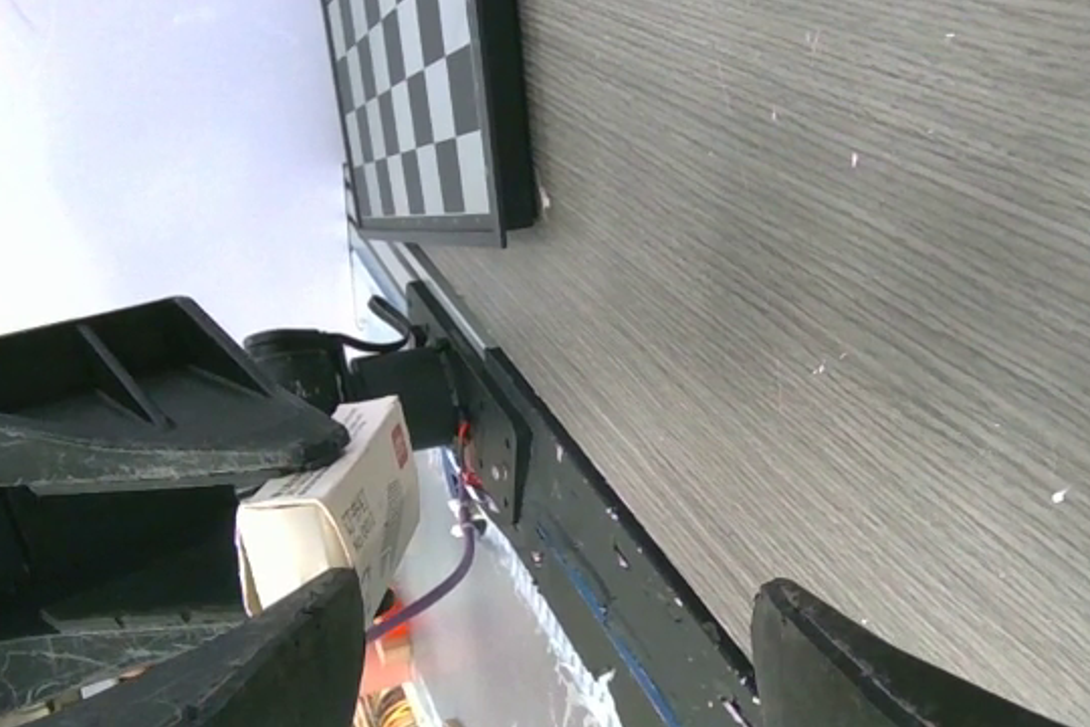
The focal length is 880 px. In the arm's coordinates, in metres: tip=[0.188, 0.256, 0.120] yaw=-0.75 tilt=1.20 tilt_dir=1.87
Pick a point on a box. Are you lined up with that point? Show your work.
Box: at (330, 517)
Spot straight below the gripper: (1013, 486)
Gap right in the image ≈ -0.016 m
Gap up in the image ≈ 0.013 m (as if seen from straight overhead; perspective puts the point's pixel below the landing spot)
Image right, in the arm's axes = (cos(yaw), sin(yaw)) = (cos(-0.75), sin(-0.75)) = (0.732, -0.682)
Image up, in the arm's axes = (-sin(yaw), cos(yaw)) = (0.682, 0.732)
Move = gap right * image right + gap up * image up = -0.016 * (0.732, -0.682) + 0.013 * (0.682, 0.732) = (-0.003, 0.020) m
Target = tip + move = (0.188, 0.256) + (-0.003, 0.020) = (0.185, 0.276) m
Distance to move = sqrt((-0.003)^2 + 0.020^2) = 0.02022 m
Lined up (within 0.02 m)? 0.02022 >= 0.02, so no
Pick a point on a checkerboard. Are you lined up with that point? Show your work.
Checkerboard: at (424, 69)
Spot straight below the gripper: (1013, 486)
Gap right in the image ≈ -0.343 m
Gap up in the image ≈ 0.098 m
Image right, in the arm's axes = (cos(yaw), sin(yaw)) = (cos(-0.75), sin(-0.75)) = (0.732, -0.682)
Image up, in the arm's axes = (-sin(yaw), cos(yaw)) = (0.682, 0.732)
Move = gap right * image right + gap up * image up = -0.343 * (0.732, -0.682) + 0.098 * (0.682, 0.732) = (-0.184, 0.306) m
Target = tip + move = (0.188, 0.256) + (-0.184, 0.306) = (0.004, 0.562) m
Distance to move = sqrt((-0.184)^2 + 0.306^2) = 0.357 m
Lined up (within 0.02 m)? 0.357 >= 0.02, so no
